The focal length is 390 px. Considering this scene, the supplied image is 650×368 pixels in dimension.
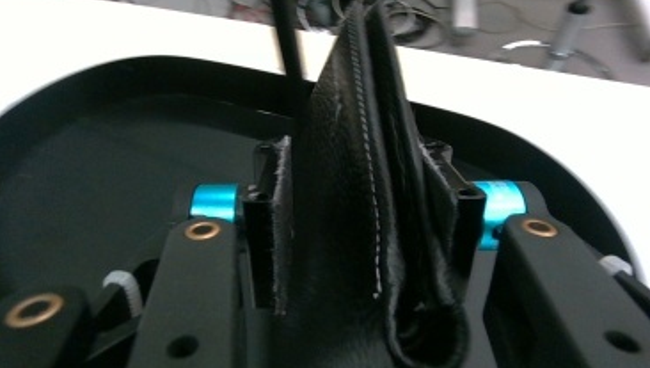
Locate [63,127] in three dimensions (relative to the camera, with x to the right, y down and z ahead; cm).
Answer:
(-15.4, -3.3, 22.3)

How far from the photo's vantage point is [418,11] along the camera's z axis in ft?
4.68

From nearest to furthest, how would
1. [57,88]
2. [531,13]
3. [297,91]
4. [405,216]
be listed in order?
[405,216] → [297,91] → [57,88] → [531,13]

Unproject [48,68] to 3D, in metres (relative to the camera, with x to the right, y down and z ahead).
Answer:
(-0.198, -0.083, 0.272)

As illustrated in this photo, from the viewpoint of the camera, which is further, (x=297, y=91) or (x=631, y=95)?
(x=631, y=95)

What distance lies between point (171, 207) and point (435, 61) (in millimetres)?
195

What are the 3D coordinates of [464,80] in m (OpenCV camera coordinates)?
(0.089, -0.066, 0.249)

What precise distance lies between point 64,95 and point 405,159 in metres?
0.21

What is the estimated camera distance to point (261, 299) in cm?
9.1

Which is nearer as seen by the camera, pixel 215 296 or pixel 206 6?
pixel 215 296

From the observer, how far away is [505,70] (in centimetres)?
25.5

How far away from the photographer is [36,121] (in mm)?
211

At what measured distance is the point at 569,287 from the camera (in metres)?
0.06

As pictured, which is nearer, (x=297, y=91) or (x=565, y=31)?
(x=297, y=91)

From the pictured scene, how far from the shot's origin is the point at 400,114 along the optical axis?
0.09 meters

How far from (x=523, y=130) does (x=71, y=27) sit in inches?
13.32

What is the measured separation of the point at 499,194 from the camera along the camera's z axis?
0.292 ft

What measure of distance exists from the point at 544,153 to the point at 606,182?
53 millimetres

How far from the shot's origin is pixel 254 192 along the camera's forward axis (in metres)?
0.09

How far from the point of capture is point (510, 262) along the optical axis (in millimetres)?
74

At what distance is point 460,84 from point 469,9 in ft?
4.13

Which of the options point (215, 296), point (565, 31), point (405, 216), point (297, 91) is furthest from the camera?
point (565, 31)

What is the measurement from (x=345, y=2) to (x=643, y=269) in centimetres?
146.8
